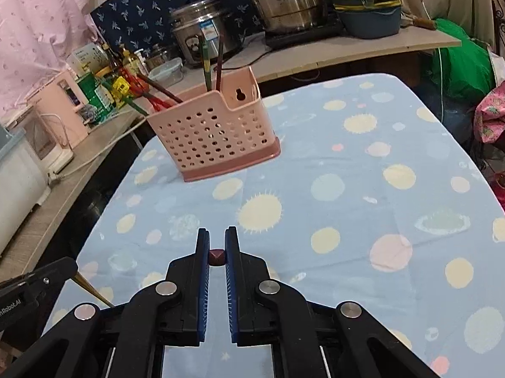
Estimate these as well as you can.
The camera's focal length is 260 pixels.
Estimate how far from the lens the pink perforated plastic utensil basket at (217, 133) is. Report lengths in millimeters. The pink perforated plastic utensil basket at (217, 133) sits about 414 millimeters away.
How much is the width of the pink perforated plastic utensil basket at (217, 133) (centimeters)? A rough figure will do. 18 centimeters, roughly.
